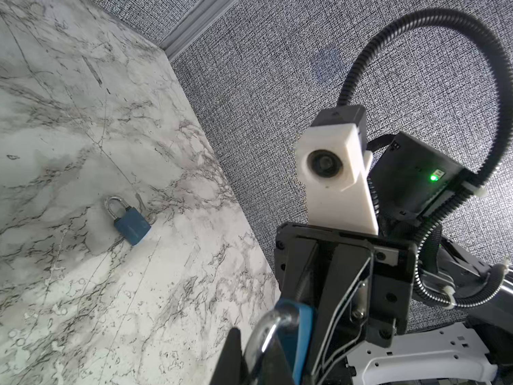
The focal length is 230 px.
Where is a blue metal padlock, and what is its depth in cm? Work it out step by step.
Position in the image: (131, 224)
Edge pixels: (106, 198), (143, 236)
Size in pixels = sqrt((143 - 106)**2 + (236 - 198)**2) = 53 px
Actual size ~ 6.3 cm
Depth = focal length * actual size / size in pixels = 230 * 6.3 / 53 = 27.3 cm
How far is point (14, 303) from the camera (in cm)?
18.0
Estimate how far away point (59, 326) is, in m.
0.197
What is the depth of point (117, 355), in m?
0.228
